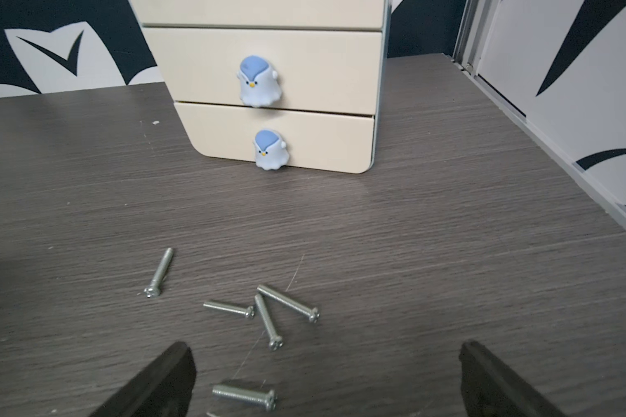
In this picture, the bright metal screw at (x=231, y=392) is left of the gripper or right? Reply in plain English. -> Measured against the claw, the bright metal screw at (x=231, y=392) lies left.
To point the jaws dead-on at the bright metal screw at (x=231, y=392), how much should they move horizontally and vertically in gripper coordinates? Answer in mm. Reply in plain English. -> To center the bright metal screw at (x=231, y=392) on the tool axis, the gripper moves 52 millimeters left and 58 millimeters down.
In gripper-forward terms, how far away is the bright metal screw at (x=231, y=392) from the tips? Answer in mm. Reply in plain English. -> The axial distance from the jaws to the bright metal screw at (x=231, y=392) is 21 millimeters.
